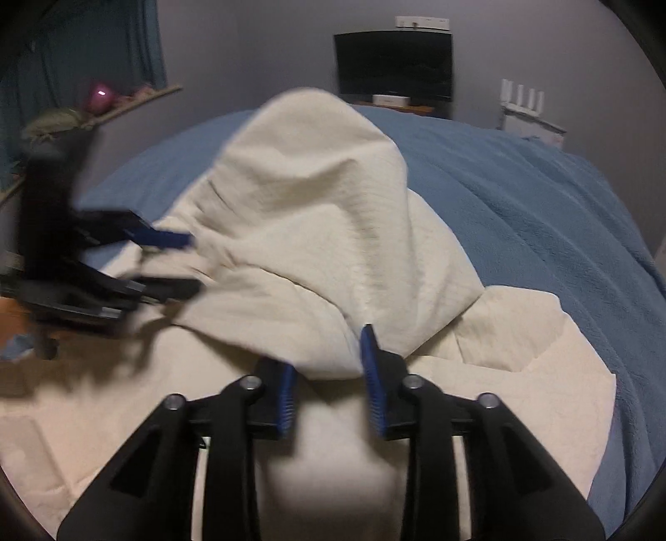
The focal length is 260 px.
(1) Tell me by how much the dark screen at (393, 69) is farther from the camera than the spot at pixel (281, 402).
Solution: Looks like 104.9 centimetres.
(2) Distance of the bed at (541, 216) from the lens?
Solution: About 24.9 centimetres.
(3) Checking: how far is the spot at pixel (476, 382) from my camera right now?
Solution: Somewhere near 12.7 centimetres.
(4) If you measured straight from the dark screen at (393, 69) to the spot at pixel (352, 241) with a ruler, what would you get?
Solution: ~156.4 centimetres
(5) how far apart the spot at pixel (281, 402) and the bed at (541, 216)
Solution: ~36.2 centimetres
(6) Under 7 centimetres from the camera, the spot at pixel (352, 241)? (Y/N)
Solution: N
